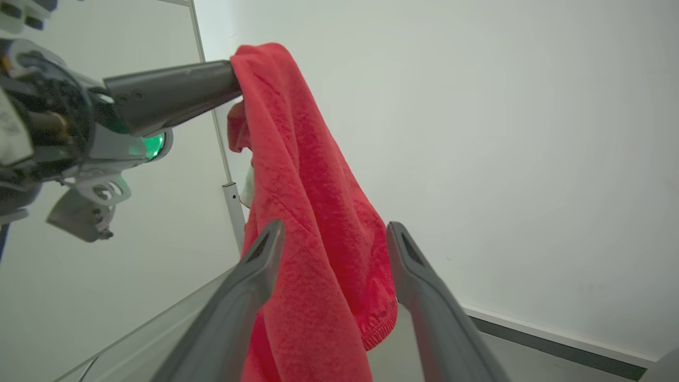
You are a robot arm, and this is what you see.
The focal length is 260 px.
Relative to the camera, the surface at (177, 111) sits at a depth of 122 millimeters.
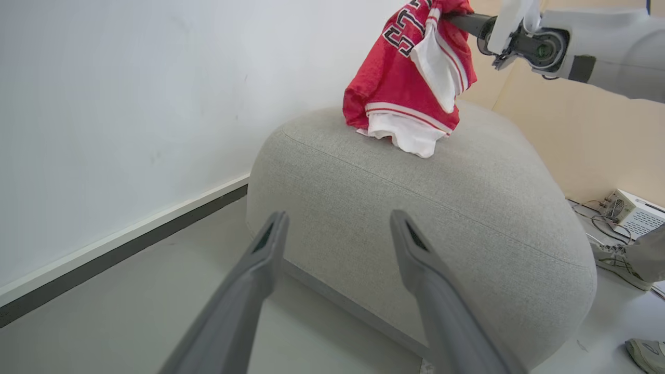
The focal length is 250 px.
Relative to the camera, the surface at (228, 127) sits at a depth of 612 millimeters.
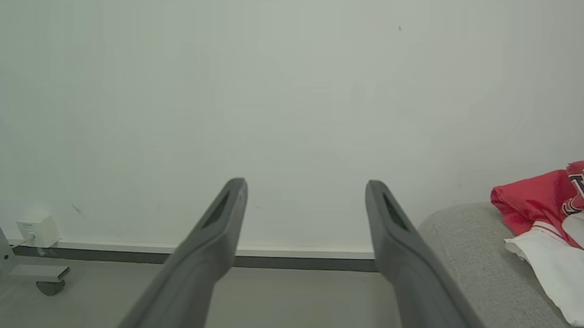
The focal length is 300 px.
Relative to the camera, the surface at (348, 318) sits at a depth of 668 millimeters.
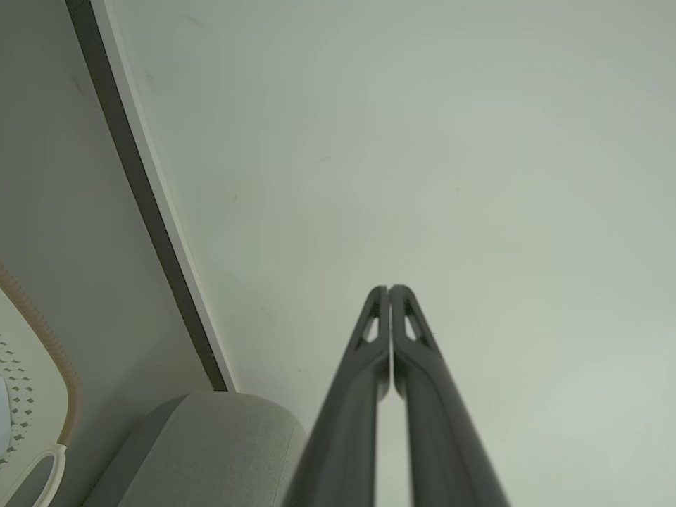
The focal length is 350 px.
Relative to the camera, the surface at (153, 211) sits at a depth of 719 millimeters.
